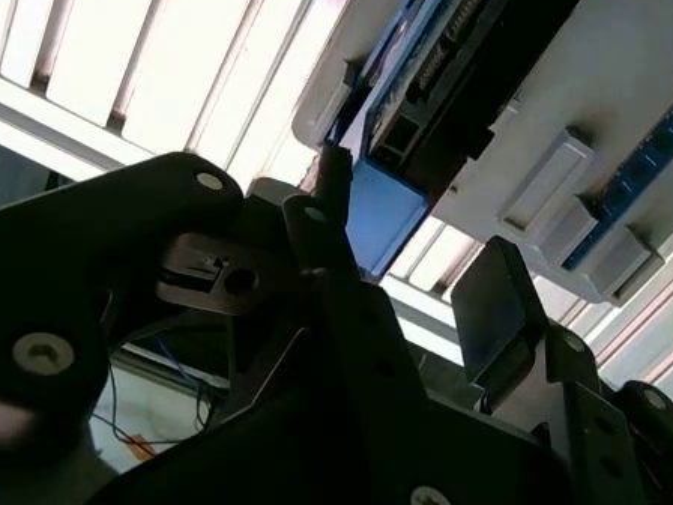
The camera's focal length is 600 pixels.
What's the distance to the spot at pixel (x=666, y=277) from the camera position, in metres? 0.335m
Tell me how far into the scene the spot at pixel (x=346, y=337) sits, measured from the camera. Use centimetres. 8.2cm
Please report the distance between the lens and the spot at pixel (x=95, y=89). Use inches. 12.0in
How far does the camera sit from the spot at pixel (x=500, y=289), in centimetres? 13.5cm
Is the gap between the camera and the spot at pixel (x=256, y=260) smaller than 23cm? yes
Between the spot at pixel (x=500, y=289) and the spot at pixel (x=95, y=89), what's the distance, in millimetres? 249mm
